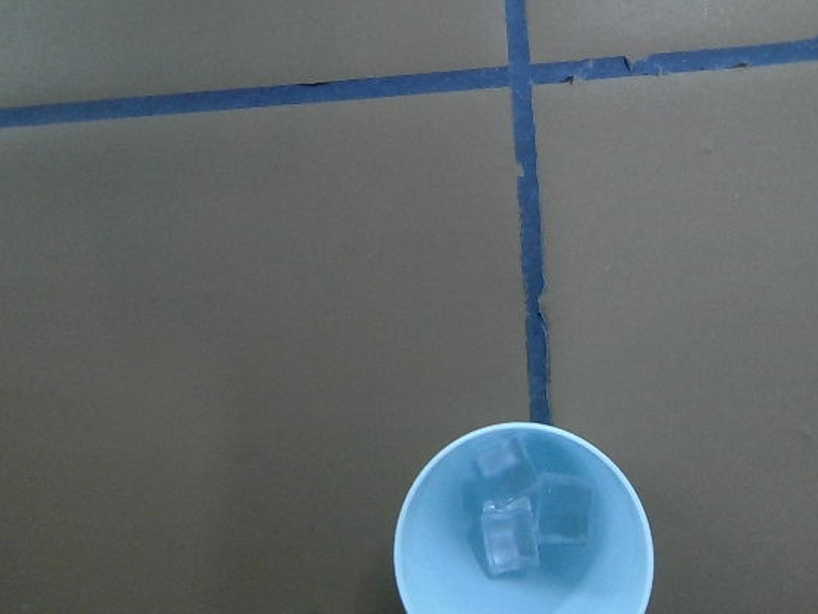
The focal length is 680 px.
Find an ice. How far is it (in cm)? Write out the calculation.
Position in the image: (510, 544)
Opposite edges: (483, 539), (535, 533)
Size in pixels = √((535 − 483)² + (539 − 533)²) = 52 px
True size ≈ 2.2 cm
Distance from the camera = focal length × true size / size in pixels = 680 × 2.2 / 52 = 28.8 cm
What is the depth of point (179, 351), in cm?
30.6
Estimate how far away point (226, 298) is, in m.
0.31
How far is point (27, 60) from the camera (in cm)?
33.2
